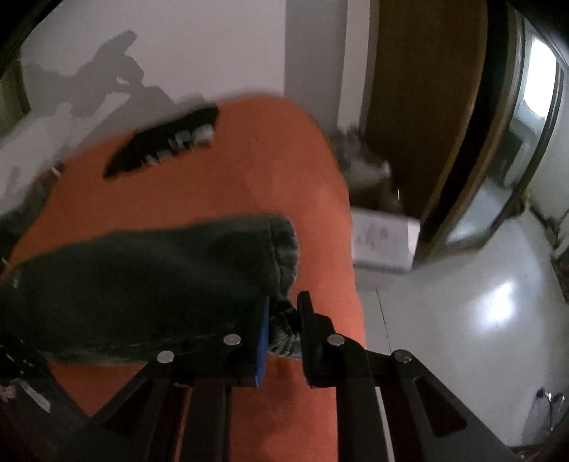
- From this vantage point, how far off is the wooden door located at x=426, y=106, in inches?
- 18.6 inches
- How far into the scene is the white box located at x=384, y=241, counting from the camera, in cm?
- 61.6 centimeters
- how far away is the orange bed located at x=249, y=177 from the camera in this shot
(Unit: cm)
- 37.2 centimeters
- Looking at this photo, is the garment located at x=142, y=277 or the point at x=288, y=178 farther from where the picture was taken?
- the point at x=288, y=178
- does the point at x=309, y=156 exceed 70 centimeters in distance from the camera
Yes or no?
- no
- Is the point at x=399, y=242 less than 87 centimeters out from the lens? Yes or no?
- yes
